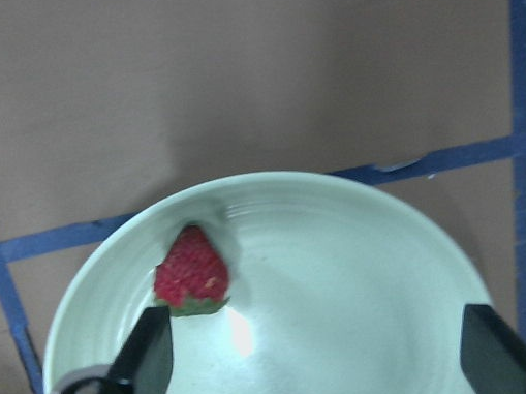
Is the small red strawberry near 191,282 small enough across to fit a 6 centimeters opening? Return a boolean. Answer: true
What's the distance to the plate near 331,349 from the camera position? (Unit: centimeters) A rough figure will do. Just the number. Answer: 23
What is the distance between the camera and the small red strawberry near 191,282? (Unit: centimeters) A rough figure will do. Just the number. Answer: 19
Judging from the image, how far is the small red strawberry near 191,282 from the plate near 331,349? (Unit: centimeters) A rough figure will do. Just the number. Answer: 8
